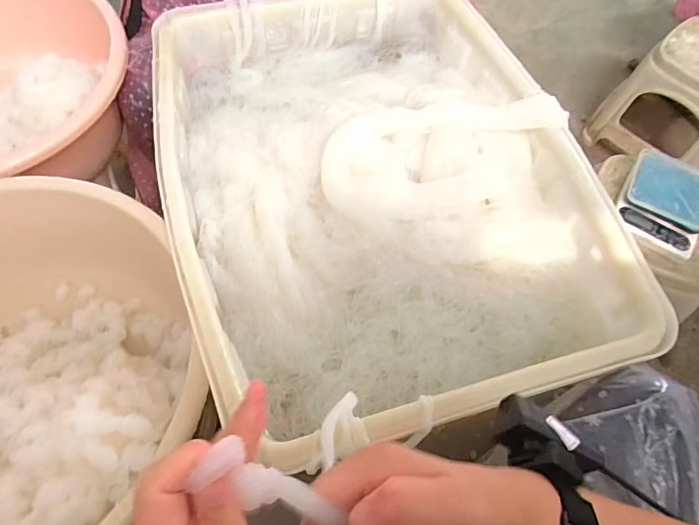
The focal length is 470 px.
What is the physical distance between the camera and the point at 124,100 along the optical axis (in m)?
0.72

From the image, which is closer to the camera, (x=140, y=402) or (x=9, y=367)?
(x=140, y=402)

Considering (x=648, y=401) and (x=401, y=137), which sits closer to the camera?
(x=648, y=401)

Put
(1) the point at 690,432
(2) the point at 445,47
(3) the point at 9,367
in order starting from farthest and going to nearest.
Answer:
(2) the point at 445,47, (3) the point at 9,367, (1) the point at 690,432

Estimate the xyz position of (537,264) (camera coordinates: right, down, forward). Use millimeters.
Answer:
(249, 3, 621)

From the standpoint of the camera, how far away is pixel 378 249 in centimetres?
62.0

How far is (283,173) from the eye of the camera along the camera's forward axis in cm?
65.4

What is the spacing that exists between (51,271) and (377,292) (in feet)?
1.74

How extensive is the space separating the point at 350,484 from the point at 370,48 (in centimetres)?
75.6

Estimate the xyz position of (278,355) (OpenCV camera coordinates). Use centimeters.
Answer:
(-8.2, 10.8, 54.9)

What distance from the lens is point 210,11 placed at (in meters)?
0.72

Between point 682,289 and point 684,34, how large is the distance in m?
0.62

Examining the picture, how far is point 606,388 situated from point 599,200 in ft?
0.79

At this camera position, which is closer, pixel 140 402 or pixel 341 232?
pixel 140 402

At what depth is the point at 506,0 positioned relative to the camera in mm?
1525

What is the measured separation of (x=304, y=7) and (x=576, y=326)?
623 mm

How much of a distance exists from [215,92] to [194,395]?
49.2 centimetres

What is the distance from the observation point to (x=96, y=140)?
71.3cm

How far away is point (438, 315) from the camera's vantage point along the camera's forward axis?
0.59 meters

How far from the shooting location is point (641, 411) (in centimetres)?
44.5

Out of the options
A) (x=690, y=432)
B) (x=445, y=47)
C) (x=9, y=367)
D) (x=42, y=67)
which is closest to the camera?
(x=690, y=432)

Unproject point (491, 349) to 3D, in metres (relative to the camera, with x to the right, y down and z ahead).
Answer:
(0.172, 0.105, 0.570)

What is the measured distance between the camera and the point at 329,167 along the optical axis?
2.101 ft
